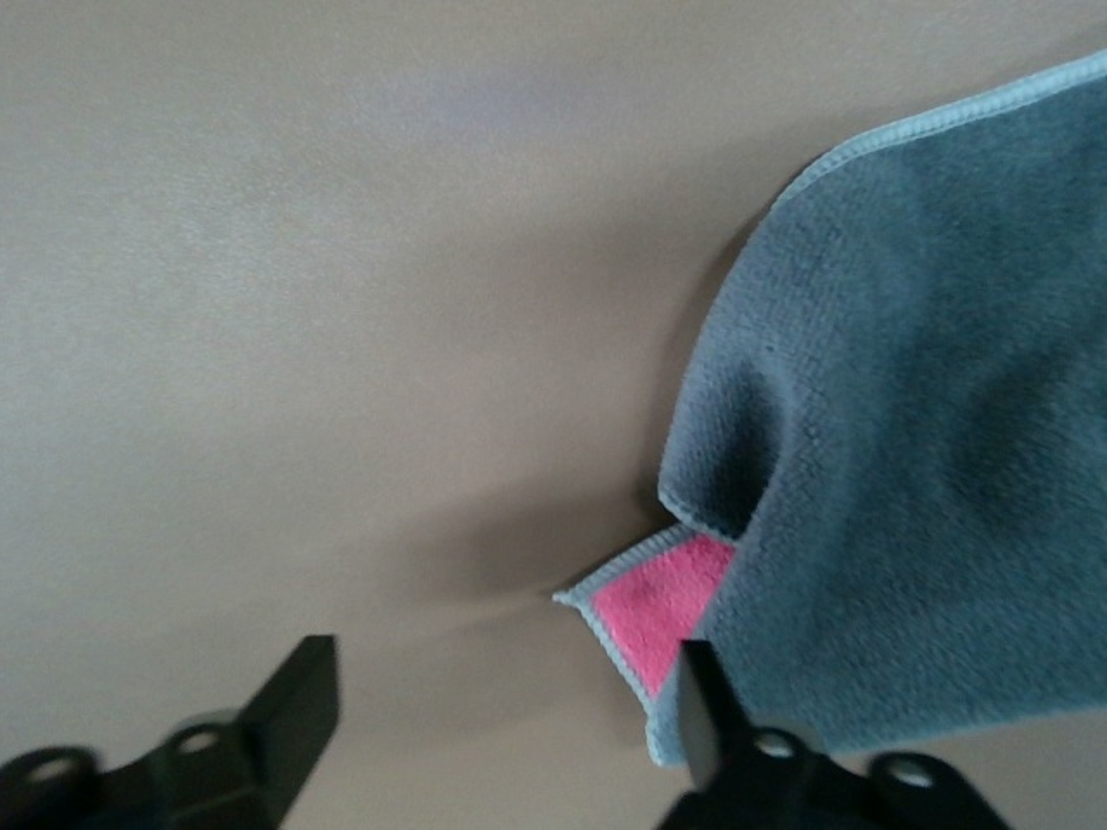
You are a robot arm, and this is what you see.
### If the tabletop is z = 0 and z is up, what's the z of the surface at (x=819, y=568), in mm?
It's 36 mm up.

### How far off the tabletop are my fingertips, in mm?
The drop is 34 mm.

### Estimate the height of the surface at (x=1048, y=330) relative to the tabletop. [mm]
Its height is 16 mm.

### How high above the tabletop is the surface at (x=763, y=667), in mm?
It's 38 mm up.

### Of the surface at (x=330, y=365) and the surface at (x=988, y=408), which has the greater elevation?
It's the surface at (x=988, y=408).

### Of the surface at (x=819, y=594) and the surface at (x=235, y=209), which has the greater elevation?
The surface at (x=819, y=594) is higher.

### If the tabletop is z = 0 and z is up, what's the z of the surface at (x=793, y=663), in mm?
It's 38 mm up.

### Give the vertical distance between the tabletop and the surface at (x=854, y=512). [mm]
It's 33 mm up.

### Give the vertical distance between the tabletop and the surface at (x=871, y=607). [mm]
It's 38 mm up.

